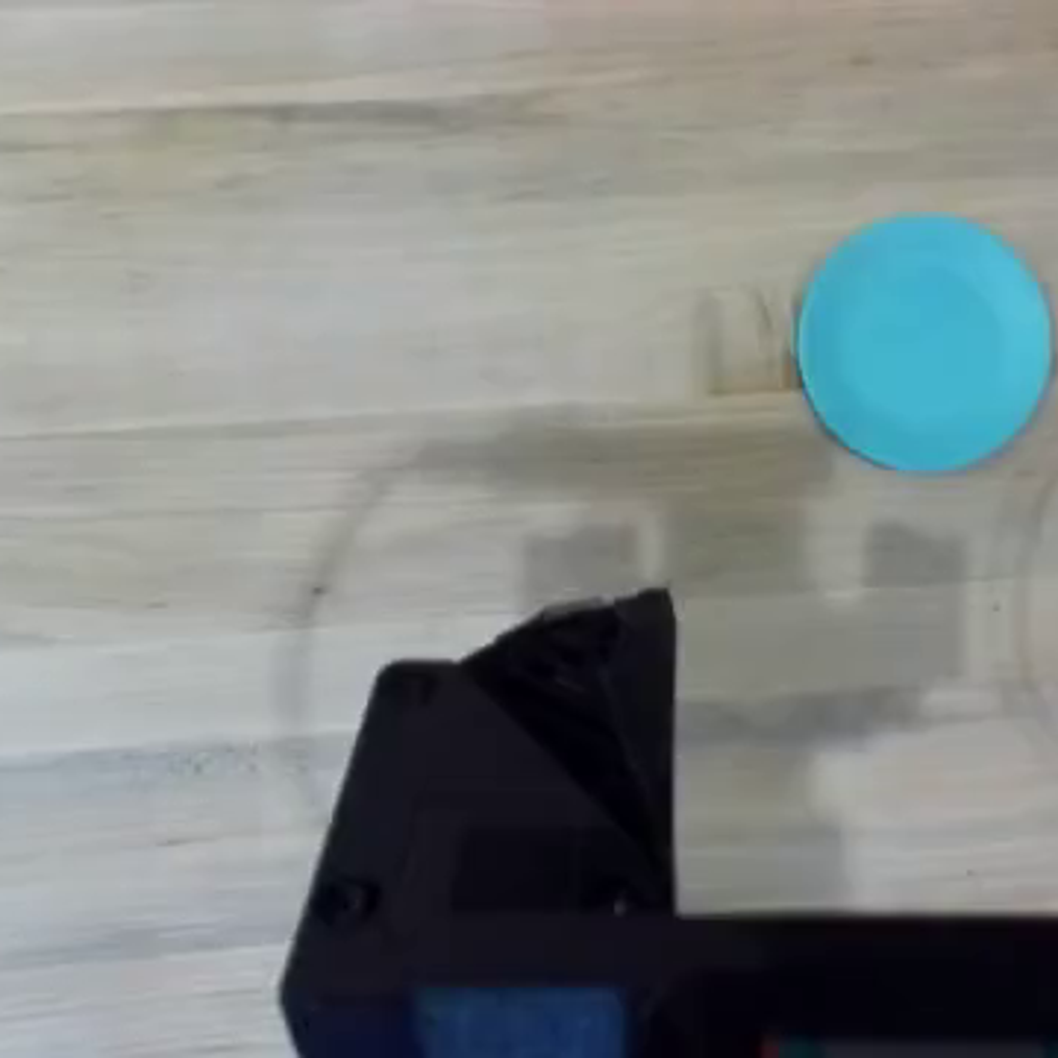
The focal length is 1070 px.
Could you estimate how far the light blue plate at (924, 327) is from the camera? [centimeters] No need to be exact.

About 48 cm from the camera.

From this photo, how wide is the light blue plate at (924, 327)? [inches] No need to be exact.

That'd be about 4 in.

